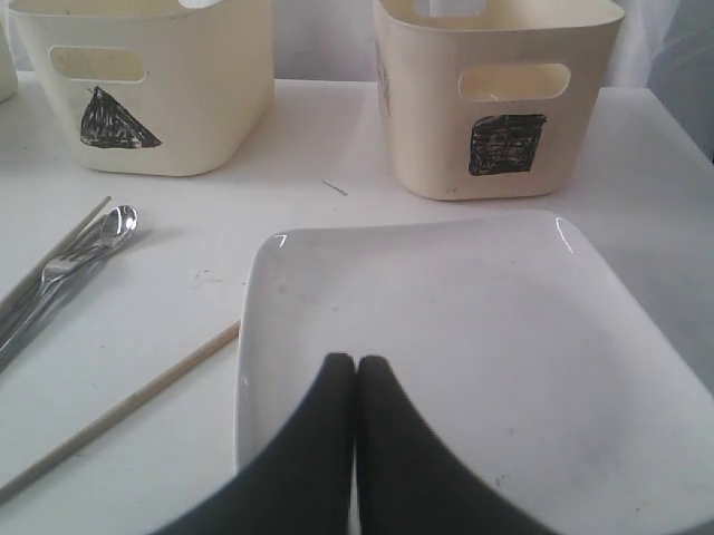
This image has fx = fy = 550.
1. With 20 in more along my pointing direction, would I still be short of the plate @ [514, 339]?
No.
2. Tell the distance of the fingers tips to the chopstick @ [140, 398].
9.2 in.
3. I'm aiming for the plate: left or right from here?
Right.
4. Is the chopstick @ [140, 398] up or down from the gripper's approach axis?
Down.
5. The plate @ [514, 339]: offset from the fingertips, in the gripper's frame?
4.0 in to the right / 4.0 in down / 7.6 in forward.
